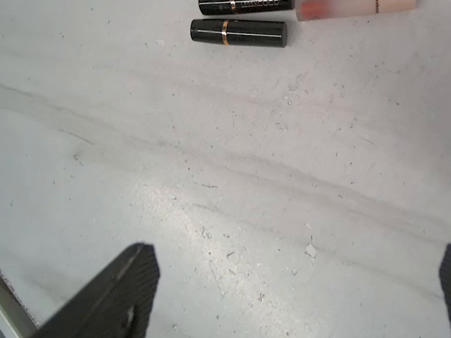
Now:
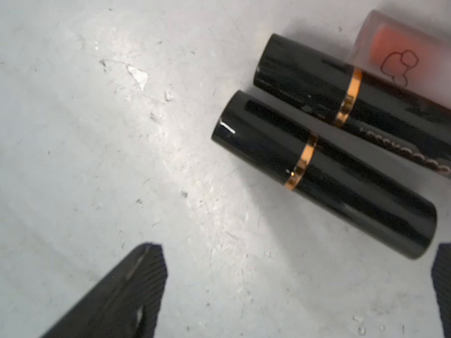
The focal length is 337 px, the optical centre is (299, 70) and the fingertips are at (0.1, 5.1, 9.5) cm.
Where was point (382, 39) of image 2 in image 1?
out of view
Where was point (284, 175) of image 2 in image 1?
[222, 40]
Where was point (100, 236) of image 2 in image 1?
[160, 120]
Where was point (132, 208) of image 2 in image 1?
[171, 99]
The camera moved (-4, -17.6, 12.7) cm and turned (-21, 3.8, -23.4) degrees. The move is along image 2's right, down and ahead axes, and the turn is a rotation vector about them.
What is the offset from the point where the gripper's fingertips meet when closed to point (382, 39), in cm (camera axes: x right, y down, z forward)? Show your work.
Same point in image 1: out of view, so can't triangulate
Estimated depth ~ 10.5 cm
Right of the camera = (x - centre x) * depth / focal length = (382 - 299) * 10.5 / 337 = 2.6 cm
Down from the camera = (y - centre y) * depth / focal length = (39 - 70) * 10.5 / 337 = -1.0 cm
From the fingertips = (right, down, depth) - fingertips = (2.6, -1.0, 10.5) - (0.1, 5.1, 9.5) = (2.5, -6.1, 1.0) cm
Between the fingers? no
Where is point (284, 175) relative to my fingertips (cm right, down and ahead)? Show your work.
Same point in image 1: (222, 40)
Lens distortion: small
Without the rotation = (222, 40) rotated by (21, -3.8, 23.4) degrees = (236, -132)
Parallax in y = -132 - 175 = -307 px
Pixels from centre = -132 - 70 = -202 px
Depth = (focal length * move down - pixels from centre * move ahead) / parallax = (337 * (-17.6) - (-202) * 12.7) / (-307) = (-5931.2 - (-2565.4)) / (-307) = -3365.8 / (-307) = 11.0 cm
Right of the camera ~ -0.5 cm
Down from the camera ~ 3.2 cm
From the fingertips = (right, down, depth) - fingertips = (-0.5, 3.2, 11.0) - (0.1, 5.1, 9.5) = (-0.6, -1.9, 1.5) cm
Between the fingers? no
